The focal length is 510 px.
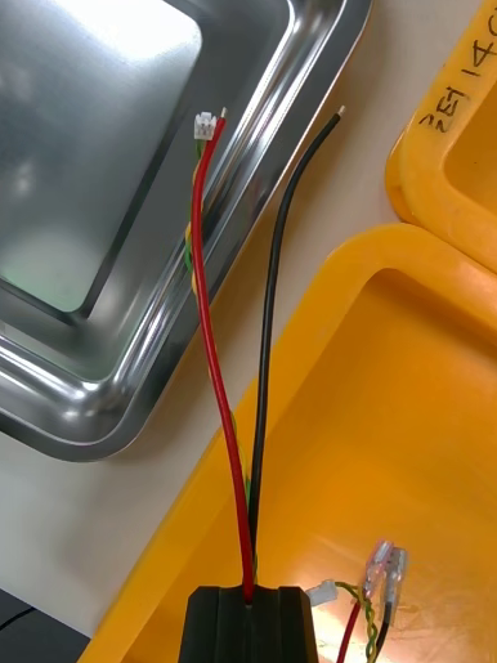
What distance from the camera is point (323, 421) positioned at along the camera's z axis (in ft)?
0.829

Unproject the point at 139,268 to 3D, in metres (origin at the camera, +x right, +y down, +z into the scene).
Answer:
(-0.052, -0.030, 0.245)

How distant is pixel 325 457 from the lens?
0.257 metres

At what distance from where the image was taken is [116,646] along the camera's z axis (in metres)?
0.217

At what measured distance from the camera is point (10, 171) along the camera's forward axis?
24.0 cm

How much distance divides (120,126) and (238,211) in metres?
0.073

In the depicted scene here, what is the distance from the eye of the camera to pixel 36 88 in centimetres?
23.1

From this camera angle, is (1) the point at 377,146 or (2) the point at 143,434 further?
(2) the point at 143,434

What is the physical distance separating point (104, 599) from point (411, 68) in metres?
0.317

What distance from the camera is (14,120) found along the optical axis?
0.235 m

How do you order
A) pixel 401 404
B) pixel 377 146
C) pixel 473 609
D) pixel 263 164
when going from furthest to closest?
1. pixel 473 609
2. pixel 401 404
3. pixel 377 146
4. pixel 263 164

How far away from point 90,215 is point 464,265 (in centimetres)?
16.6

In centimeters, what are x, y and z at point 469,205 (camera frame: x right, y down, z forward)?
(7.1, -4.0, 16.4)

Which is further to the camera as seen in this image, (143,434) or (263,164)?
(143,434)

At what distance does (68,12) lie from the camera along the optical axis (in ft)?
0.732

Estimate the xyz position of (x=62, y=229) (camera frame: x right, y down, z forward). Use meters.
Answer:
(-0.089, -0.048, 0.244)

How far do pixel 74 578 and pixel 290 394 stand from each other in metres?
0.199

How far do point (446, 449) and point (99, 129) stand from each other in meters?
0.224

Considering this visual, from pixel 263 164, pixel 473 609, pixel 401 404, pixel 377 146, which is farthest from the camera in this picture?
pixel 473 609

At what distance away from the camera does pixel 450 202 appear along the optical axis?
0.538 ft

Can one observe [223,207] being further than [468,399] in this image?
No

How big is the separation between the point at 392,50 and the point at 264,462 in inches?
7.79

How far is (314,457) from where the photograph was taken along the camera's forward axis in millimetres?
257
